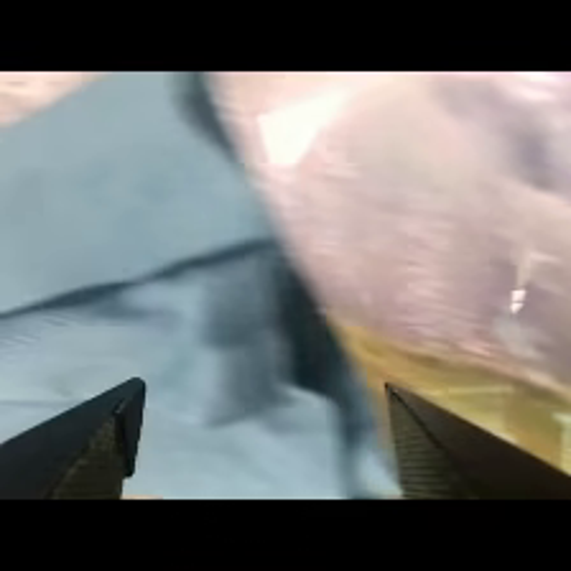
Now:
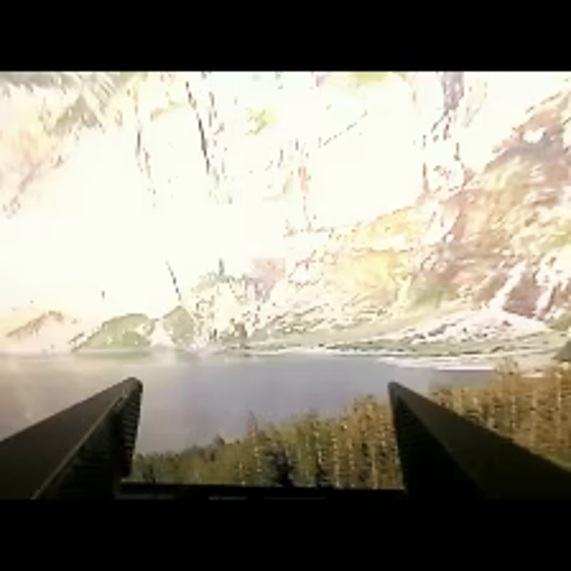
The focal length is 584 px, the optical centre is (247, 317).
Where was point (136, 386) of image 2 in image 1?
on the gripper
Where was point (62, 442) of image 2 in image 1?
on the gripper
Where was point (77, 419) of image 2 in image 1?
on the gripper
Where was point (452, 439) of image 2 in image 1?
on the gripper
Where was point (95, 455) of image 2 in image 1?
on the gripper
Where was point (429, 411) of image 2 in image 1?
on the gripper
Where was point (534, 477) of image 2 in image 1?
on the gripper
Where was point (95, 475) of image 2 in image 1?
on the gripper
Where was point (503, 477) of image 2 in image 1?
on the gripper
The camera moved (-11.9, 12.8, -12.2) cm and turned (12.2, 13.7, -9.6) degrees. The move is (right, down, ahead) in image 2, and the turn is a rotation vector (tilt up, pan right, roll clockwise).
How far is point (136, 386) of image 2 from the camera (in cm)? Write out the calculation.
Match in image 1: it moves with the camera, so can't triangulate
Depth by eye ~ 16.1 cm
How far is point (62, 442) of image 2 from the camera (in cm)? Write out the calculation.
Match in image 1: it moves with the camera, so can't triangulate
Depth by eye ~ 12.0 cm
